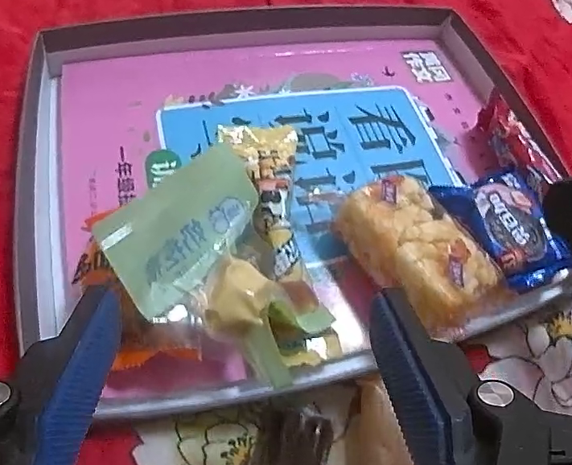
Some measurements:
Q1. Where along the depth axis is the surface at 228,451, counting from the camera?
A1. 198 millimetres.

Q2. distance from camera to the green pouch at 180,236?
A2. 192 millimetres.

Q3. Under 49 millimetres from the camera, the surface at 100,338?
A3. No.

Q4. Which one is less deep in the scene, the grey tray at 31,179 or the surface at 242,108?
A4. The grey tray at 31,179.

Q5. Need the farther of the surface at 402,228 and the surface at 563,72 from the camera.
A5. The surface at 563,72.

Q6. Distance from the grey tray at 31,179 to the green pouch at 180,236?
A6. 90 millimetres.

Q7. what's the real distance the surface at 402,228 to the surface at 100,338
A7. 153 millimetres.

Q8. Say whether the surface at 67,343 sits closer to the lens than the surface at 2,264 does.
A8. Yes.

